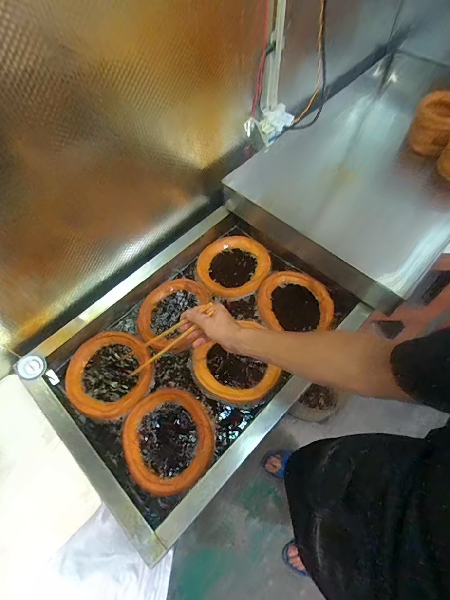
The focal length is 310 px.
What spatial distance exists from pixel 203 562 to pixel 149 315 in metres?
1.033

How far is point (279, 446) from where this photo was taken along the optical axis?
1434 mm

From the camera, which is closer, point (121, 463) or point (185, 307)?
point (121, 463)

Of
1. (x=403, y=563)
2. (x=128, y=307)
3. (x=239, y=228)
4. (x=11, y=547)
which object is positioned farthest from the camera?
(x=239, y=228)

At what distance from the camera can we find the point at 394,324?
1.421m

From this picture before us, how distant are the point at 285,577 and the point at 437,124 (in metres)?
1.719

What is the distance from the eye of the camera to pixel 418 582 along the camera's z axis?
373 millimetres

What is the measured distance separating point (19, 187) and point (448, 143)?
1.400 metres

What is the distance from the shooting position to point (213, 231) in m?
1.007

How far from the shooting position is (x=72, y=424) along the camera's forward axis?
2.423ft

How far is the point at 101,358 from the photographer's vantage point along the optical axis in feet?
2.929

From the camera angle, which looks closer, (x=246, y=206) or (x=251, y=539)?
(x=246, y=206)

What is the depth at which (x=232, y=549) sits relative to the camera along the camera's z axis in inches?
49.25

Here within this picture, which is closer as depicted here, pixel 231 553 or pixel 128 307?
pixel 128 307

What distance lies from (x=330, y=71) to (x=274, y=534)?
2.376m

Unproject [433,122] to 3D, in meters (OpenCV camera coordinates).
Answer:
(0.696, -0.590, 1.050)

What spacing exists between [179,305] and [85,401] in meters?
0.366

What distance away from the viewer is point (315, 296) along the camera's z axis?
969 mm

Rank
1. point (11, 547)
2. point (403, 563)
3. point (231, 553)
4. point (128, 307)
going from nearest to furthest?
point (403, 563) → point (11, 547) → point (128, 307) → point (231, 553)

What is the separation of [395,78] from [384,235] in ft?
2.277

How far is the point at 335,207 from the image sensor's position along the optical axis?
4.279 ft

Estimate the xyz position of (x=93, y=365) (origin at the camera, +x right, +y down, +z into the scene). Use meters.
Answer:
(-0.369, 0.182, 0.883)

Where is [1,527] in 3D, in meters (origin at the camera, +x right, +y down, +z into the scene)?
(-0.505, 0.513, 0.710)
